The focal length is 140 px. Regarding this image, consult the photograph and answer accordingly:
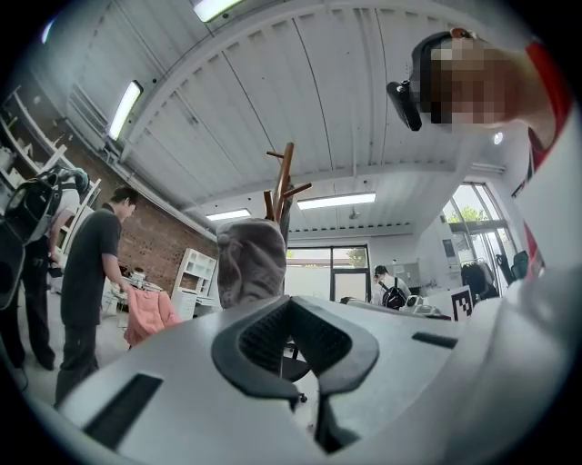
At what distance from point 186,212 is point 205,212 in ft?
1.968

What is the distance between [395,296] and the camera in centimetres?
136.6

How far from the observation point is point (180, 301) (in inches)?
92.93

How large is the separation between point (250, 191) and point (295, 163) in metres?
0.949

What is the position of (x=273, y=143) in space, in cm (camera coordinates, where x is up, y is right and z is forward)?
(118.3, -24.1, 165.2)

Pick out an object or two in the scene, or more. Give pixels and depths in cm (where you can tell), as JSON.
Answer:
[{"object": "rack", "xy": [284, 181], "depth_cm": 41.9}, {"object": "cap", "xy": [251, 264]}]

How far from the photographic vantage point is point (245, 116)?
132.1 cm

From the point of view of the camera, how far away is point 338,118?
125.8cm

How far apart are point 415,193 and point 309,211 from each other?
2.177 meters

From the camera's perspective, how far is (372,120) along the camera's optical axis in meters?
1.189

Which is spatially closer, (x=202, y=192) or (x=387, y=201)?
(x=387, y=201)

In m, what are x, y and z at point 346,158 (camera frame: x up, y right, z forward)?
(1.036, 0.784, 1.723)

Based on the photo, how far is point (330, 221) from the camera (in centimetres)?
324.6

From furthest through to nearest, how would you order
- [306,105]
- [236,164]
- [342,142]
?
[236,164] > [342,142] > [306,105]

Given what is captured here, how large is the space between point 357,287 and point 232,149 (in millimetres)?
3924

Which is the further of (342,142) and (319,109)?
(342,142)

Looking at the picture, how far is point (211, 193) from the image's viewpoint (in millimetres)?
2699

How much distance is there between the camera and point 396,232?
9.907 feet
